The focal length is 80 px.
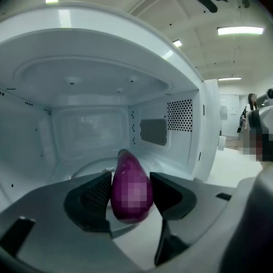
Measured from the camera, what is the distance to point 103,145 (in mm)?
298

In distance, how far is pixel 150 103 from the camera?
0.774 feet

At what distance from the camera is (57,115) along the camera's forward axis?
0.183m

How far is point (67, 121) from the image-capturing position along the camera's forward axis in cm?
20.8

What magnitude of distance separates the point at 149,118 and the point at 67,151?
0.980 ft

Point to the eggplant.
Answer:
(130, 183)

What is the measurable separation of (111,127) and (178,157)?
0.837 feet

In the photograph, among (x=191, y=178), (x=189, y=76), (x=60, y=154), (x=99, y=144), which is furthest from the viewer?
(x=99, y=144)

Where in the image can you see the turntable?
(86, 171)

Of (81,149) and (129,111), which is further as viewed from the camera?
(129,111)

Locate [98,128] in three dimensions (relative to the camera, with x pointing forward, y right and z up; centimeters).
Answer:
(27.8, -14.3, 3.0)

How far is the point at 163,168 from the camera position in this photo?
21.6cm

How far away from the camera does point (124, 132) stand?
1.130ft

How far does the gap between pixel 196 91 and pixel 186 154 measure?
13.6 centimetres

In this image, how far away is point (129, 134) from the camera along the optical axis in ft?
1.181

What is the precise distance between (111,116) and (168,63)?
0.269 m

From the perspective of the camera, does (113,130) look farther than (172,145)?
Yes

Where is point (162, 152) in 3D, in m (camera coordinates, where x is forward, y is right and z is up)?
(0.229, 0.076, -0.048)

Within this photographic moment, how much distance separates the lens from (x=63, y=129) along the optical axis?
0.667 feet
